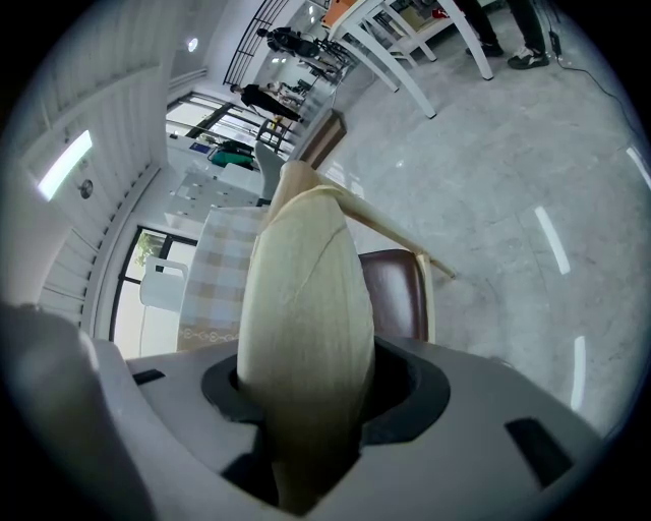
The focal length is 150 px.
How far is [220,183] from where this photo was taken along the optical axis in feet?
7.232

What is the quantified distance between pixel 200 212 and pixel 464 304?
293.8 centimetres

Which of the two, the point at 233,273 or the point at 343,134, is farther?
the point at 343,134

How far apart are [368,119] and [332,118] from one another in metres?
0.666

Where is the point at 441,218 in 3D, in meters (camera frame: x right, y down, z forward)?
(0.524, -0.183, 0.588)

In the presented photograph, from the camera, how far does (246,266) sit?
334 mm

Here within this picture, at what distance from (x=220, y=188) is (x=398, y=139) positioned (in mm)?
2677

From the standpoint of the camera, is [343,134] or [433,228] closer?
[433,228]

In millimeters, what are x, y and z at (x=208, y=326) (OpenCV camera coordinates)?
(-235, 135, 249)

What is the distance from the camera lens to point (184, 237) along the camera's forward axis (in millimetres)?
2187

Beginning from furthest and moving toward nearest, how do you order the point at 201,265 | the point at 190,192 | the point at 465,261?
the point at 190,192
the point at 465,261
the point at 201,265

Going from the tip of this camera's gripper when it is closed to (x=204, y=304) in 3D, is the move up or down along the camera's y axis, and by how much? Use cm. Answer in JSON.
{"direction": "down", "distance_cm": 4.1}

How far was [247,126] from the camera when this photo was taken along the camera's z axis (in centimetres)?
371.1

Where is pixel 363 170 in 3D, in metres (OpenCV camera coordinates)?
(0.304, -0.713, 1.125)

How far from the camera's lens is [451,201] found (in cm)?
55.7

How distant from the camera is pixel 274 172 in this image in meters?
0.924

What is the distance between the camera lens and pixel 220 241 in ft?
1.061

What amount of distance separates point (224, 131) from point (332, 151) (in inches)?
162.47

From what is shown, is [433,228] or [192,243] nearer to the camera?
[433,228]

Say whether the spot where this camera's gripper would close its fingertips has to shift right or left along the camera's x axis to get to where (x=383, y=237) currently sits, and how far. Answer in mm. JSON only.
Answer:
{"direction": "right", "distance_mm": 343}

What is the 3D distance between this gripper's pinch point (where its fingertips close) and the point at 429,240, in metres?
0.720

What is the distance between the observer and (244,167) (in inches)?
105.15

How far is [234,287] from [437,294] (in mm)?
712

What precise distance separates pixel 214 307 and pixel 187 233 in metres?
2.856

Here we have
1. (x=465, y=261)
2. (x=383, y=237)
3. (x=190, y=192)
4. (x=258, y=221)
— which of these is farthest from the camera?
(x=190, y=192)

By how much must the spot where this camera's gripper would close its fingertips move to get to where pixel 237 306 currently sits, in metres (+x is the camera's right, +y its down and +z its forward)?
(-0.180, 0.049, 0.186)

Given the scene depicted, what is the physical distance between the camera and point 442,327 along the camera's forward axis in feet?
1.632
